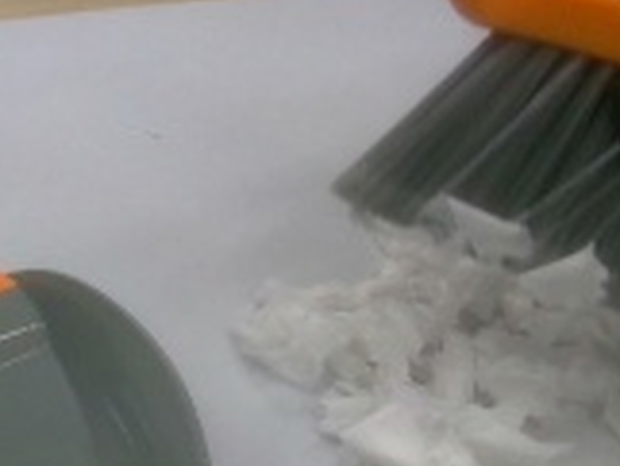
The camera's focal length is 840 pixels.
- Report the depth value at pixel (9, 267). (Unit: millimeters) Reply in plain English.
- 264mm from the camera.
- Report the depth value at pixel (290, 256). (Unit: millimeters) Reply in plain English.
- 310mm from the camera.
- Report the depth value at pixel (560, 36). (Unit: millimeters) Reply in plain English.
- 219mm from the camera.
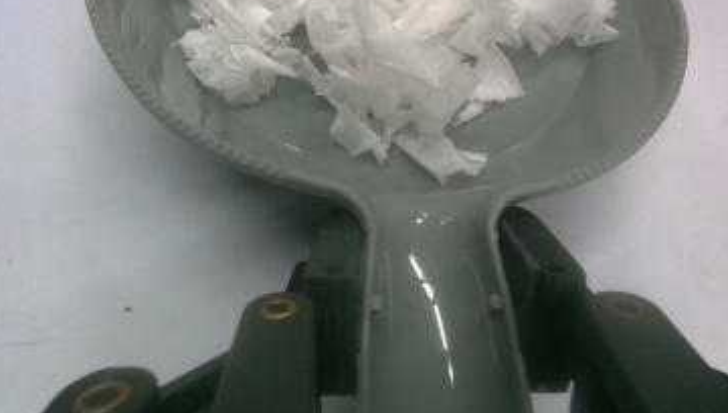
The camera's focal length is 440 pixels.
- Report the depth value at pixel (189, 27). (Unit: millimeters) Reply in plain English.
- 130mm from the camera.
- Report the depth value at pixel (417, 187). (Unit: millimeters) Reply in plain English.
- 115mm from the camera.
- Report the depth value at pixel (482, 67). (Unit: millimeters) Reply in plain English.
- 145mm from the camera.
